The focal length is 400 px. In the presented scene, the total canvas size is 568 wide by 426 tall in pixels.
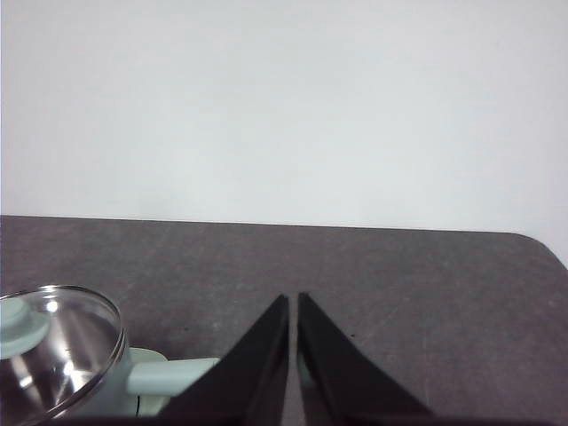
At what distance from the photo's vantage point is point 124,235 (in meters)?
0.75

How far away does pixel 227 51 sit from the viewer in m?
0.66

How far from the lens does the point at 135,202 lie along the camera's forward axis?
0.81m

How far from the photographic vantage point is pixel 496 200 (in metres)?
0.76

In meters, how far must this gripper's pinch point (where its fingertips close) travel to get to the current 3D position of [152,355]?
0.36

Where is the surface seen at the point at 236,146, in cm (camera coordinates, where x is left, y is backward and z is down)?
(10.1, -74.0, -12.0)

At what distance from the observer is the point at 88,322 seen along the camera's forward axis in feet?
1.23

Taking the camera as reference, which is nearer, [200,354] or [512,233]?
[200,354]

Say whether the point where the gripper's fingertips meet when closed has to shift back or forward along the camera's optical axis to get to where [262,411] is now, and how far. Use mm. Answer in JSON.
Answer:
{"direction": "back", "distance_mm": 45}

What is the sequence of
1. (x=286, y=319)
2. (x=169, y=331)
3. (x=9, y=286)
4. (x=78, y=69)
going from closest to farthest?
(x=286, y=319), (x=169, y=331), (x=9, y=286), (x=78, y=69)

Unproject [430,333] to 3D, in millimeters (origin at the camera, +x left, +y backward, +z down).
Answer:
(-191, -549, 166)

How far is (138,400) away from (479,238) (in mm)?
657

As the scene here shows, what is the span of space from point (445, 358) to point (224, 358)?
0.50m

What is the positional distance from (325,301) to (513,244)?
40.6cm

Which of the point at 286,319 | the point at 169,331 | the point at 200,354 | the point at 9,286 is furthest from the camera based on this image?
the point at 9,286

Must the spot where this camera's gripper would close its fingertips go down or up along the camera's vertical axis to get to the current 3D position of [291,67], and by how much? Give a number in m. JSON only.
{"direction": "up", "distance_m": 0.272}

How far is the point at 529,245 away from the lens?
75.7 centimetres

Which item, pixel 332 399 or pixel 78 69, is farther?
pixel 78 69

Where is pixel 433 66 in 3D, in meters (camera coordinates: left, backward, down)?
(-0.233, -0.658, -0.238)

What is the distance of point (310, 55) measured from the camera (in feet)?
2.17

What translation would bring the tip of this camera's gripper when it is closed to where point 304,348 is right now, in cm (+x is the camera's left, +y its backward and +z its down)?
(-0.2, 2.4, 0.4)

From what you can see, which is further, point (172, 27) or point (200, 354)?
point (172, 27)

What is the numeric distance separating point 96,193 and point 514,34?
2.607 feet

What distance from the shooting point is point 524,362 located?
0.51m

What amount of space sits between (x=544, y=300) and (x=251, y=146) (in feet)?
1.78

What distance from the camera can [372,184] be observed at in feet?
2.50

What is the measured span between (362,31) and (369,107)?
0.12 meters
